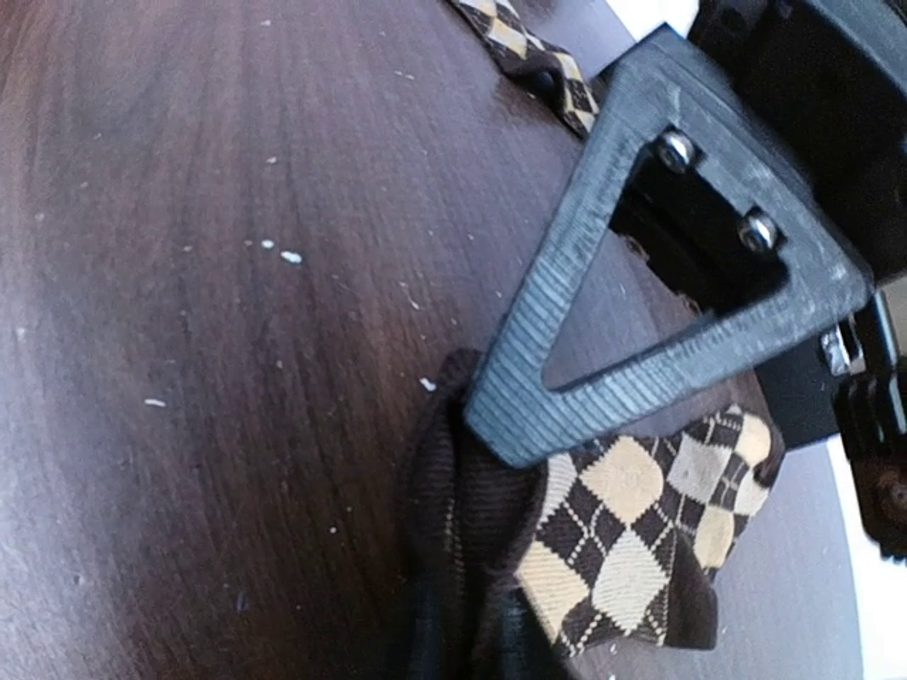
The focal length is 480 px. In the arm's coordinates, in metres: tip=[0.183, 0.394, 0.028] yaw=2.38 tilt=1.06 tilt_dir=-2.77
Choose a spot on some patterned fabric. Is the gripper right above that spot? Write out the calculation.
Patterned fabric: at (641, 513)
Going straight down, the gripper lands at: (421, 592)
Offset right in the image ≈ 0.093 m
Offset up in the image ≈ 0.023 m
Image right, in the arm's axes = (cos(yaw), sin(yaw)) = (cos(2.38), sin(2.38)) = (-0.724, 0.690)
Image up, in the arm's axes = (-sin(yaw), cos(yaw)) = (-0.690, -0.724)
Move = offset right * image right + offset up * image up = 0.093 * (-0.724, 0.690) + 0.023 * (-0.690, -0.724) = (-0.083, 0.048) m
New position = tip + move = (0.183, 0.394) + (-0.083, 0.048) = (0.100, 0.442) m
Length of the move = sqrt((-0.083)^2 + 0.048^2) = 0.096 m
Lined up (within 0.02 m)? 0.096 >= 0.02, so no
